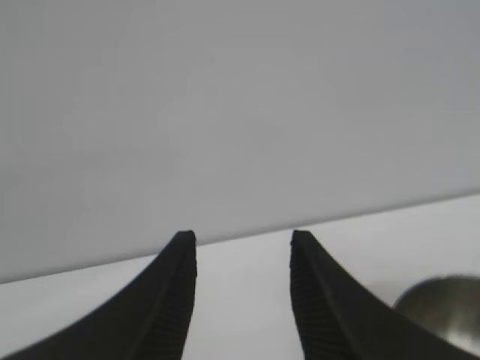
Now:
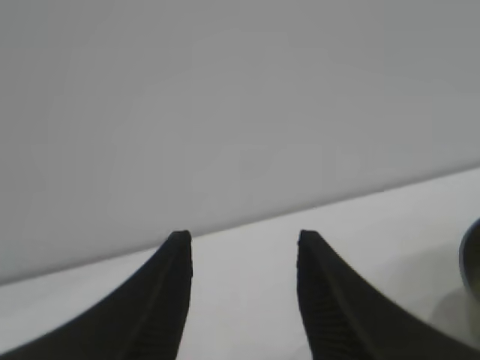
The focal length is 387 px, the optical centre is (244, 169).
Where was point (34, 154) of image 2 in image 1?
[27, 177]
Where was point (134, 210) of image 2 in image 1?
[119, 222]
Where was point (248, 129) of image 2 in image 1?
[230, 157]
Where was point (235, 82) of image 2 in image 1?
[220, 119]
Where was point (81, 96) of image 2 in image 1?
[74, 131]
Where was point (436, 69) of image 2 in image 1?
[409, 112]
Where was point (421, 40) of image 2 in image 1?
[399, 88]
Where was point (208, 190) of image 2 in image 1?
[188, 206]
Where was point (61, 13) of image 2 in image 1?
[57, 62]
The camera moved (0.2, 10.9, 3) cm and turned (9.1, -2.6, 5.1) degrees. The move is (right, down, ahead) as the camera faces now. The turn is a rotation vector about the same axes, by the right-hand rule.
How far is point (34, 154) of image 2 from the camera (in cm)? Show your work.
In image 1: (27, 177)
Lens distortion: small
Corrected for the turn = (27, 177) rotated by (-9.1, 2.6, -5.1) degrees = (50, 257)
Parallax in y = 257 - 154 = 103 px
Pixels from centre = 257 - 169 = 88 px
Depth = (focal length * move down - pixels from centre * move ahead) / parallax = (387 * 10.9 - 88 * 3) / 103 = (4218.3 - 264) / 103 = 3954.3 / 103 = 38.4 cm
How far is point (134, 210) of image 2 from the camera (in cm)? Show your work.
In image 1: (119, 222)
Lens distortion: small
Corrected for the turn = (119, 222) rotated by (-9.1, 2.6, -5.1) degrees = (142, 296)
Parallax in y = 296 - 210 = 86 px
Pixels from centre = 296 - 169 = 127 px
Depth = (focal length * move down - pixels from centre * move ahead) / parallax = (387 * 10.9 - 127 * 3) / 86 = (4218.3 - 381) / 86 = 3837.3 / 86 = 44.6 cm
